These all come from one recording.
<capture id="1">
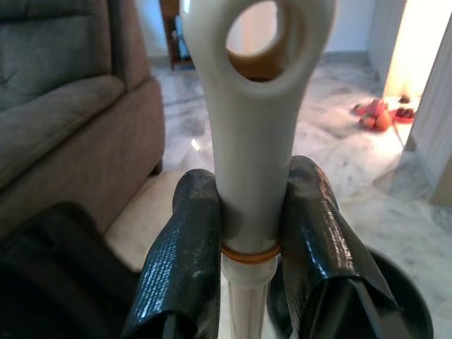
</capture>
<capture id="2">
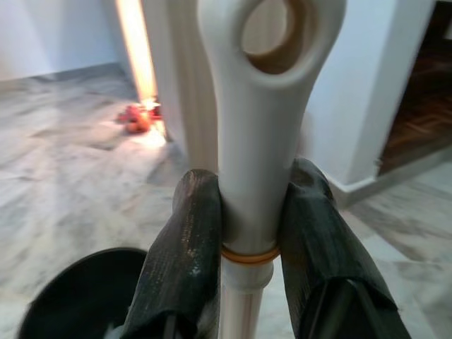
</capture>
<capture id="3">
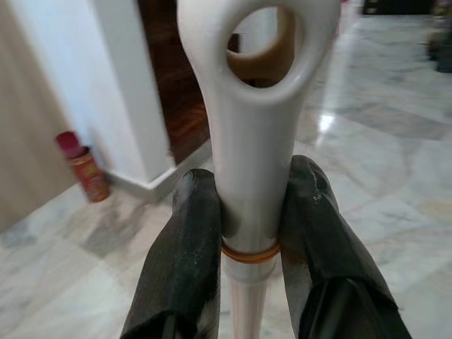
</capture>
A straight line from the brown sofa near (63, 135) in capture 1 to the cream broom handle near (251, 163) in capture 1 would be 0.89 meters long.
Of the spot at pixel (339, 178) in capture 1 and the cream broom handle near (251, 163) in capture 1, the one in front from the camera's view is the cream broom handle near (251, 163) in capture 1.
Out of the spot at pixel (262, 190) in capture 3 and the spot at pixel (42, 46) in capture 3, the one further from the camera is the spot at pixel (42, 46) in capture 3.
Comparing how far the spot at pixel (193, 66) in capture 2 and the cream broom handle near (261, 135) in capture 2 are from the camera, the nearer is the cream broom handle near (261, 135) in capture 2.
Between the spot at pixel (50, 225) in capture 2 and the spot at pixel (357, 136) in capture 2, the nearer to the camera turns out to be the spot at pixel (357, 136) in capture 2.
